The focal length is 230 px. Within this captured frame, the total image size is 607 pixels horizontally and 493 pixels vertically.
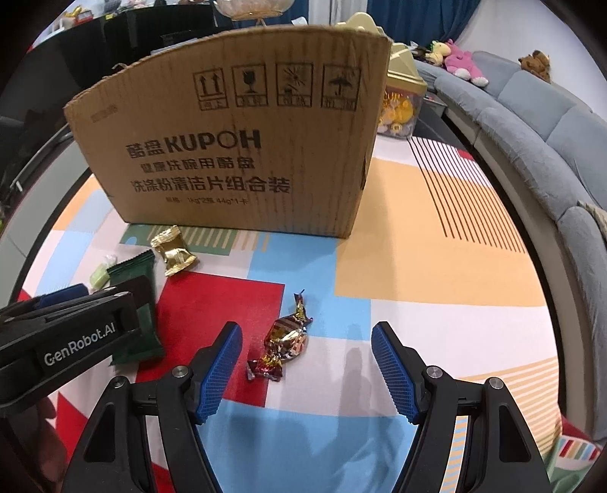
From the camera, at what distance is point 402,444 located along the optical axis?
10.3 centimetres

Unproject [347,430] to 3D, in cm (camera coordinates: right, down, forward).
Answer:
(2.4, 10.1, 11.2)

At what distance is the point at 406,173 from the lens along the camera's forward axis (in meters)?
0.25

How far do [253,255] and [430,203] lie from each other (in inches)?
7.41

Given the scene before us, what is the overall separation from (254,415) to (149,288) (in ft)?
0.35

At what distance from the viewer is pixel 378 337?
0.367 feet

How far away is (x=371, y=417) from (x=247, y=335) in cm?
9.5

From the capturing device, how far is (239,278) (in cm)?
16.8

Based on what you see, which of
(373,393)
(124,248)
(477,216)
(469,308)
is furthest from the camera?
(477,216)

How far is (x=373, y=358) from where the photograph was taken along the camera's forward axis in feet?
0.45

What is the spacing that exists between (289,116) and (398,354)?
0.403ft

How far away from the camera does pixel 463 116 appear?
938 mm

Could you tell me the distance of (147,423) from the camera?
0.334ft

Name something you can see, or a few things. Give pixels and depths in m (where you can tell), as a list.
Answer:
- grey sofa (539, 125)
- bench (436, 235): 0.197 m
- twist-wrapped candy (283, 343): 0.126 m

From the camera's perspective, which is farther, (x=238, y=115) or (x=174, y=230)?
(x=174, y=230)

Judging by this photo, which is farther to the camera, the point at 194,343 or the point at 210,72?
the point at 194,343

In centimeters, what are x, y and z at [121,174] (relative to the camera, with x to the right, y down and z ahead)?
(-15.0, -7.0, 13.6)

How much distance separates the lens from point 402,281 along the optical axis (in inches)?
6.66
